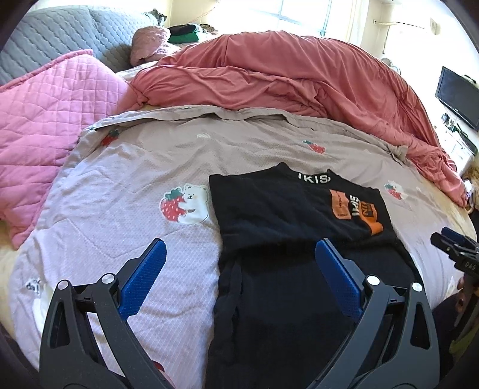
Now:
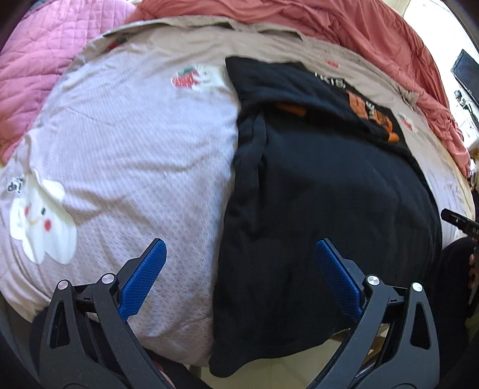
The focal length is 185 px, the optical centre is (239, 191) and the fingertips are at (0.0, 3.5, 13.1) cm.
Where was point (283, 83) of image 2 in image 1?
[263, 212]
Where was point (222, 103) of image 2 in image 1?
[205, 241]
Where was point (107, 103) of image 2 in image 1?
[104, 227]
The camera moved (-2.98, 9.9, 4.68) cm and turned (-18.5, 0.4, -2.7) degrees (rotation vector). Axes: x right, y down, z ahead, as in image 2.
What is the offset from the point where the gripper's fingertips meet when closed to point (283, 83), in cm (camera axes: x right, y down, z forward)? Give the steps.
Match in image 1: (263, 212)
Lens distortion: too large to triangulate
Depth by eye ≈ 22.3 cm
Right of the camera ≈ 6.3 cm
Down from the camera ≈ -15.2 cm
From the fingertips = (right, down, depth) − fingertips = (6.3, -15.2, 22.3) − (0.0, 3.5, 13.1) = (6.3, -18.7, 9.2) cm
Between the fingers? no
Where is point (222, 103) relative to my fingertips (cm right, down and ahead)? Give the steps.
Match in image 1: (205, 241)
Lens distortion: too large to triangulate
Depth by eye ≈ 22.1 cm
Right of the camera ≈ -2.1 cm
Down from the camera ≈ -11.4 cm
From the fingertips = (right, down, depth) − fingertips = (-2.1, -11.4, 22.1) − (0.0, 3.5, 13.1) = (-2.1, -14.9, 9.0) cm
Between the fingers? no
